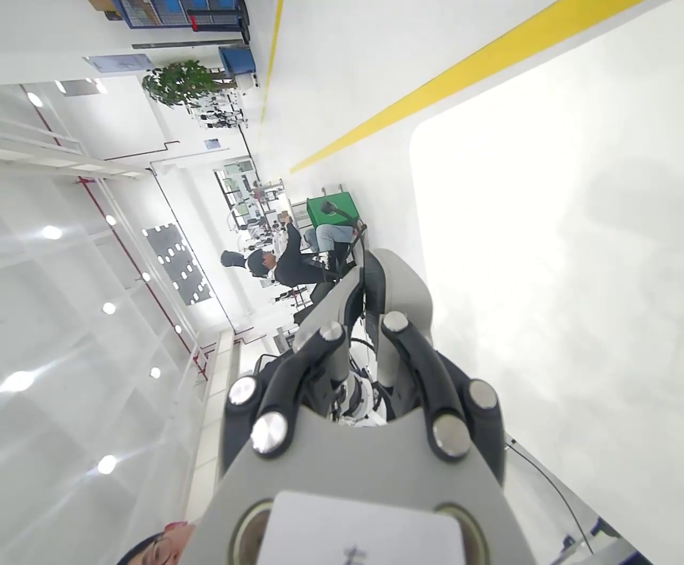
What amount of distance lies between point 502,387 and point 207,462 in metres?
6.901

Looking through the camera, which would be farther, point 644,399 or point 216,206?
point 216,206

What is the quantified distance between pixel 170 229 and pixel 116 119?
2529 millimetres

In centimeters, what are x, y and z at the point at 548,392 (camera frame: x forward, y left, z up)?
(34.4, -26.8, -18.5)

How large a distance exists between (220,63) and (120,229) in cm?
446.9

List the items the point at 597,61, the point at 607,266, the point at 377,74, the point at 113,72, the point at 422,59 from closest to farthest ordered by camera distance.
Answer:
the point at 597,61, the point at 607,266, the point at 422,59, the point at 377,74, the point at 113,72

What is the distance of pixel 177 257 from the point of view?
6356mm

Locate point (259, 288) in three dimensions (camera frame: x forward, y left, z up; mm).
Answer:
(6968, 3026, -716)

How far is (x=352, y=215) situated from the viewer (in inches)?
94.17

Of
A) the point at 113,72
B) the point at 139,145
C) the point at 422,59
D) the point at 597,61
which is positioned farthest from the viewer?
the point at 139,145

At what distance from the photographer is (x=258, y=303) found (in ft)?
23.120

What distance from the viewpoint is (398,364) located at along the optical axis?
0.084m

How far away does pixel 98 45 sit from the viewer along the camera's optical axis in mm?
3285

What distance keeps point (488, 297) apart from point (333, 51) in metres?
2.306

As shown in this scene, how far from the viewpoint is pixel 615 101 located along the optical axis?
0.644 feet

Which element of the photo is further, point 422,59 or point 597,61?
point 422,59

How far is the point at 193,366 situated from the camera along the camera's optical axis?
624.9 cm

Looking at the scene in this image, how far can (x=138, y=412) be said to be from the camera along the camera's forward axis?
438.1 centimetres

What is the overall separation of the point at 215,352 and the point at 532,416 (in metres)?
8.081

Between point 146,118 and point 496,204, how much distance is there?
7970 millimetres

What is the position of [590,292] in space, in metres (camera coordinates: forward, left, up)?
(0.258, -0.247, -0.031)

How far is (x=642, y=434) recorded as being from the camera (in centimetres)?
25.6
